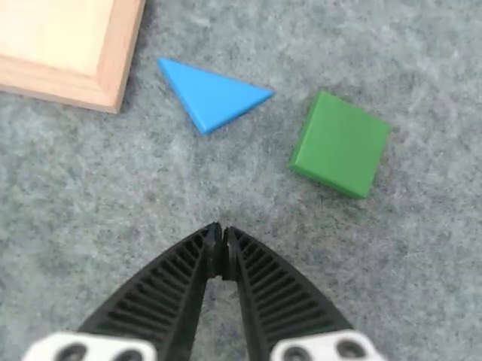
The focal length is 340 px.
If the green square must leave the photo by the nearest side, which way does it travel, right or left? right
To stop the light blue triangle from being pushed sideways into the green square, which side of the light blue triangle should a stopper go on, right or left, as the camera sees it? right
